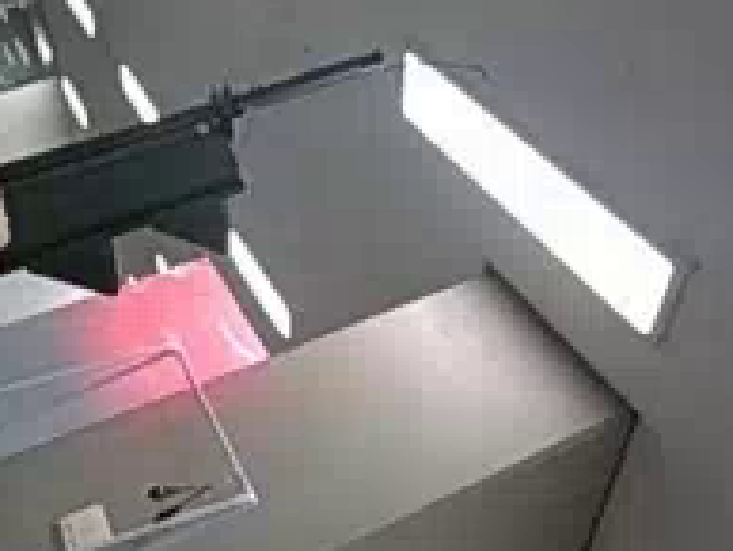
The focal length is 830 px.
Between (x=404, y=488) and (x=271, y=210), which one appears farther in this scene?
(x=271, y=210)

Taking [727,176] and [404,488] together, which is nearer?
[727,176]

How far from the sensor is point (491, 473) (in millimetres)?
2352

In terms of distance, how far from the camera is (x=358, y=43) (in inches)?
131.24

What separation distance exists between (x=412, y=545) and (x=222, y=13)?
11.264ft

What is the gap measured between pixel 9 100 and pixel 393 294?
356.87 inches

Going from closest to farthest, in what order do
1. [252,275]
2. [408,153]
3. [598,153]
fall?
[598,153] < [408,153] < [252,275]

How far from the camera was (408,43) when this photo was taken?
2.98m

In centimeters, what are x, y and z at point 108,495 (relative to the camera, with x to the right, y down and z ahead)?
(-72.6, 61.7, 226.5)

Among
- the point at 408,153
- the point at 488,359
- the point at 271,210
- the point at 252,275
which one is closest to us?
the point at 488,359

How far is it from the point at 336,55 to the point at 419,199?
0.79 metres

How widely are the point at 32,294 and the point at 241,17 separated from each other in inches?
251.68

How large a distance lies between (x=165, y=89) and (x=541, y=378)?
480.7 centimetres

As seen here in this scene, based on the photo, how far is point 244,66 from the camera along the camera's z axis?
4645mm

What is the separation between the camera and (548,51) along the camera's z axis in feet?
7.61

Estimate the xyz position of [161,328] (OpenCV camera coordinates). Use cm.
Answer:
(-71.8, 18.5, 282.4)

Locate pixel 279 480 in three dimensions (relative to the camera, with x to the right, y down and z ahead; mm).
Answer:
(-248, 569, 2306)

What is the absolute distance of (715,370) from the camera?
2165mm

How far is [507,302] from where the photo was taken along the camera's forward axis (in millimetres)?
2840

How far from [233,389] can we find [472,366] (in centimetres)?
74.4

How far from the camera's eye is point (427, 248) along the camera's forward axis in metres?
3.40

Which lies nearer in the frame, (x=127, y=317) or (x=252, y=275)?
(x=127, y=317)

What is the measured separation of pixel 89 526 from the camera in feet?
7.12
